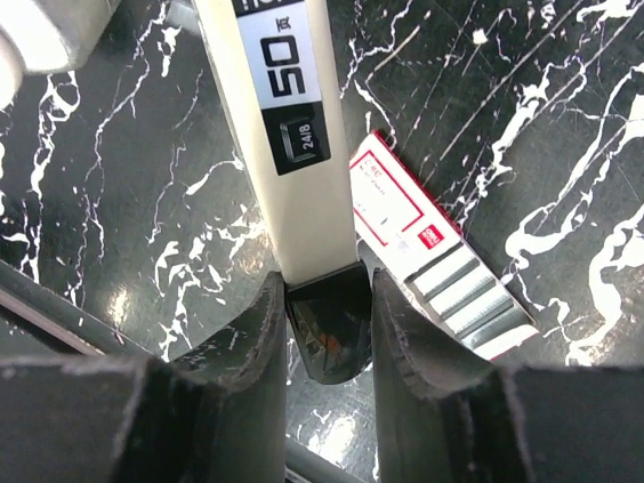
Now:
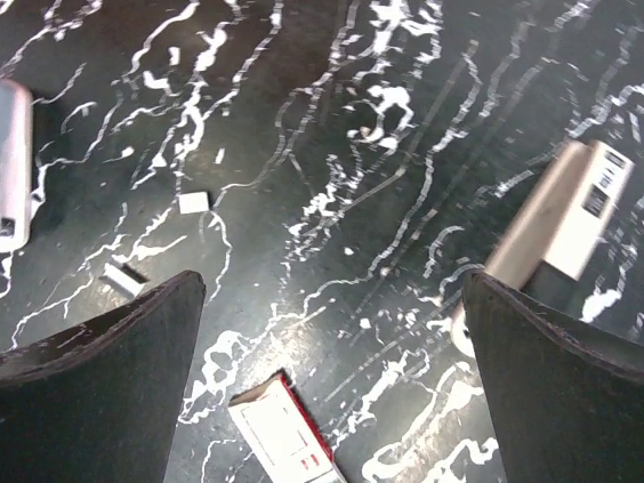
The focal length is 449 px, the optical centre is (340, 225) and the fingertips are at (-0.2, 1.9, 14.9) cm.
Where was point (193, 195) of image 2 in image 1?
out of view
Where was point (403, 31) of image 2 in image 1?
out of view
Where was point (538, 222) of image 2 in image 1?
out of view
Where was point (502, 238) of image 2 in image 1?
out of view
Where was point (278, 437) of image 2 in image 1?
[383, 209]
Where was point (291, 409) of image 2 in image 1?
[395, 170]
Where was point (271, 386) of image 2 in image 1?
[363, 144]
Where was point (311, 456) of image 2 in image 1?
[430, 227]
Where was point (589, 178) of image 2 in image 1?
out of view
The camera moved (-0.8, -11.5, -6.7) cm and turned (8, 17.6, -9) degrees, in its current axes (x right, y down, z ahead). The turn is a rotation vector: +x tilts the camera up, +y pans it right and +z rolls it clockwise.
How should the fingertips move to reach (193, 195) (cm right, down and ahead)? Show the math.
Same point in image 1: out of view, so can't triangulate
Estimated depth ≈ 28.4 cm
Right of the camera = (x − centre x) × depth / focal length = (193 − 340) × 28.4 / 449 = -9.3 cm
Down from the camera = (y − centre y) × depth / focal length = (195 − 225) × 28.4 / 449 = -1.9 cm
Offset = (right, down, depth) − fingertips = (-9.3, -1.9, 28.4) − (-0.2, 1.9, 14.9) = (-9.1, -3.8, 13.5) cm
If I closed now, would that point be between the fingertips? no
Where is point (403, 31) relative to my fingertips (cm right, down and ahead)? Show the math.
Same point in image 1: out of view, so can't triangulate
Estimated depth ≈ 28.3 cm
Right of the camera = (x − centre x) × depth / focal length = (403 − 340) × 28.3 / 449 = 4.0 cm
Down from the camera = (y − centre y) × depth / focal length = (31 − 225) × 28.3 / 449 = -12.2 cm
Offset = (right, down, depth) − fingertips = (4.0, -12.2, 28.3) − (-0.2, 1.9, 14.9) = (4.2, -14.1, 13.4) cm
If I closed now, would that point be between the fingertips? no
